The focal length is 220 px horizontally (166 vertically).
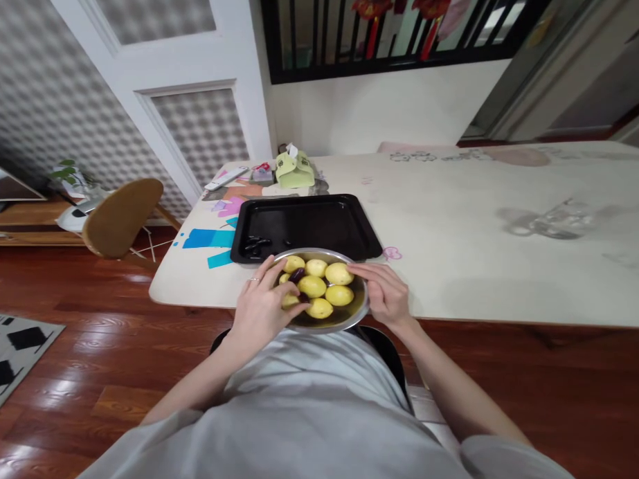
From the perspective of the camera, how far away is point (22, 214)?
106.2cm

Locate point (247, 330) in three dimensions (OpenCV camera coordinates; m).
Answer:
(-0.093, 0.156, 0.270)

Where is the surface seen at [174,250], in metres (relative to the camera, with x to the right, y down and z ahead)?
(-0.365, 0.039, 0.488)

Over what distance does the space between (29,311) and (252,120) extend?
1953 mm

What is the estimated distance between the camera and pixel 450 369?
1.218ft

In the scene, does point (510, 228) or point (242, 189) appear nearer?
point (510, 228)

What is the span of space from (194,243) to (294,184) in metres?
0.406

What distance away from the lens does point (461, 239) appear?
57.0cm

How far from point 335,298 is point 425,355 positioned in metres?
0.160

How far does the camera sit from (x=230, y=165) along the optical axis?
853 mm

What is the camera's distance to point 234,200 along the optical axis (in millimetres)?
664

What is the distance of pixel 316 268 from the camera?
421mm

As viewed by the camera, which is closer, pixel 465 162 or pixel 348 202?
pixel 348 202

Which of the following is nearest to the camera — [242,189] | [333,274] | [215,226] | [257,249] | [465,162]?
[333,274]

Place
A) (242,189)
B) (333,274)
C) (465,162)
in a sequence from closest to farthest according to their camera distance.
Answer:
(333,274)
(242,189)
(465,162)

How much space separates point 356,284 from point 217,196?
0.575 meters

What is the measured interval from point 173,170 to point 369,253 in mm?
1246

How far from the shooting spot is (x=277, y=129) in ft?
3.910

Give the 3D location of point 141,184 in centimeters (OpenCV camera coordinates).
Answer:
(-64.2, -26.6, 66.7)

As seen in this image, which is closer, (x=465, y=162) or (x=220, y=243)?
(x=220, y=243)

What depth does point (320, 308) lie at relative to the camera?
1.247ft

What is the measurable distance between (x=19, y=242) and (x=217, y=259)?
7.253 feet

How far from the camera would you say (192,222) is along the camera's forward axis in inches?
22.61
